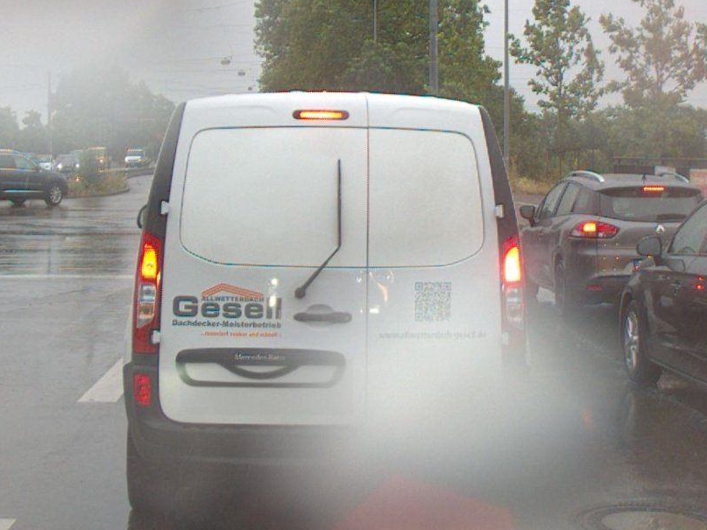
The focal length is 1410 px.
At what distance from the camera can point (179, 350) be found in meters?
5.78

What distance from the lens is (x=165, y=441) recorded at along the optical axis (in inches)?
227

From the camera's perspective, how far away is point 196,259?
19.0ft

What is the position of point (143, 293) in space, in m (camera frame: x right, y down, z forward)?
(-0.86, 0.11, 5.80)

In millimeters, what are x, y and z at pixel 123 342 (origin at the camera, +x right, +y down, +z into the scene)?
(-930, 297, 5741)

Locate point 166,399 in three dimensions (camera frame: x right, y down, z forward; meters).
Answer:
(-0.76, 0.52, 5.81)

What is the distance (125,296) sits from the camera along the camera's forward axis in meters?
5.77

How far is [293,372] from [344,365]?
0.71 ft

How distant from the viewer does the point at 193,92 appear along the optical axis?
226 inches

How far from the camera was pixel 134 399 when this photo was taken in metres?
5.75

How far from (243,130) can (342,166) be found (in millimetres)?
434

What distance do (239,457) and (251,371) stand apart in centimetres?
34

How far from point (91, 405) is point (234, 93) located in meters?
1.32

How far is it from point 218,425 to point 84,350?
2.00 feet

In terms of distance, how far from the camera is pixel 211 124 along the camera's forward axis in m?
5.79

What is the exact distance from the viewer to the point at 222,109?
19.1 ft

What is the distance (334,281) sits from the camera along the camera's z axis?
5.76 m

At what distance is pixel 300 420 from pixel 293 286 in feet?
1.69
